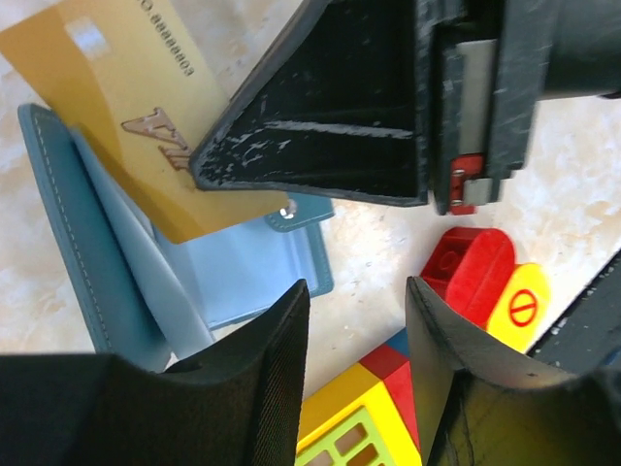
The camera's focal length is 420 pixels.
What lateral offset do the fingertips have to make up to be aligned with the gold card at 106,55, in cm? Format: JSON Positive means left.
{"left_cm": 7.5}

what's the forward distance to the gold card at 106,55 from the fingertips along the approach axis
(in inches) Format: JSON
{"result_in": 1.4}

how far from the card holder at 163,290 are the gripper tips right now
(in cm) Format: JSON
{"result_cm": 7.6}

